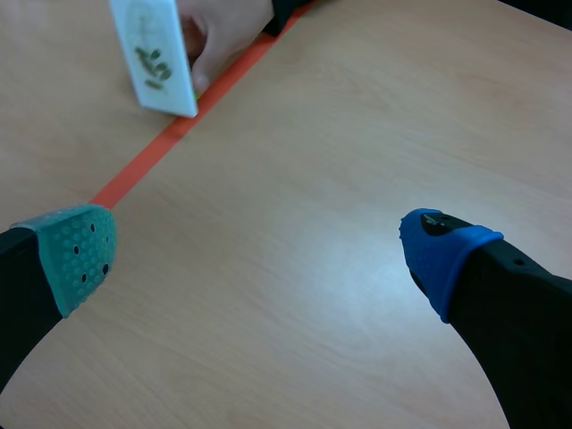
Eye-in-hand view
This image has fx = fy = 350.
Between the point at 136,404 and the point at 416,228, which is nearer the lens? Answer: the point at 416,228
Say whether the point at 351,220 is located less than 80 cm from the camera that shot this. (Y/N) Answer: Y
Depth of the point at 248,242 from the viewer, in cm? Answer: 30.4 cm
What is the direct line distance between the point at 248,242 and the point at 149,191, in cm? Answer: 10.2 cm
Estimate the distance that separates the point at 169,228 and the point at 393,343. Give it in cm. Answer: 21.0 cm
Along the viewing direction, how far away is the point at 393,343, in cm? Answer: 27.7 cm
